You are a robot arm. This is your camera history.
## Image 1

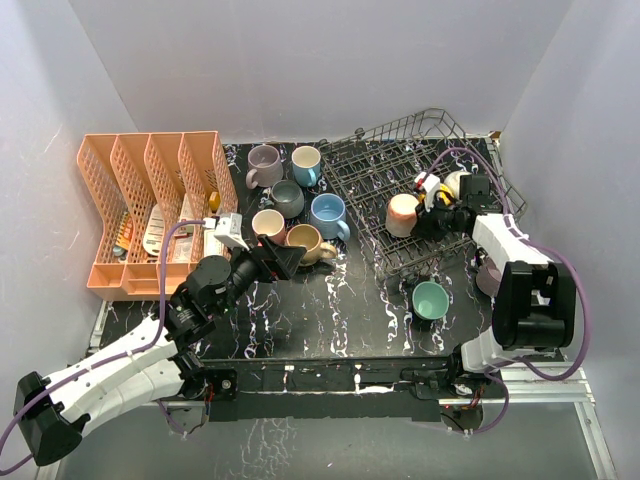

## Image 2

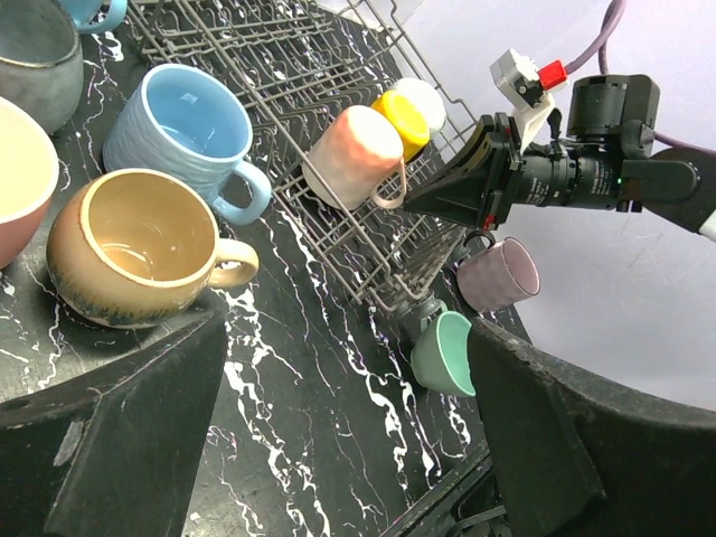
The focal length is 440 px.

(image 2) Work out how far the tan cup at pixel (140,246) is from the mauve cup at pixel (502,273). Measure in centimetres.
44.7 centimeters
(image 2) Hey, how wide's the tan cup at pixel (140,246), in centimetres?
10.5 centimeters
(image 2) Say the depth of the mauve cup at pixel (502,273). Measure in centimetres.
59.0 centimeters
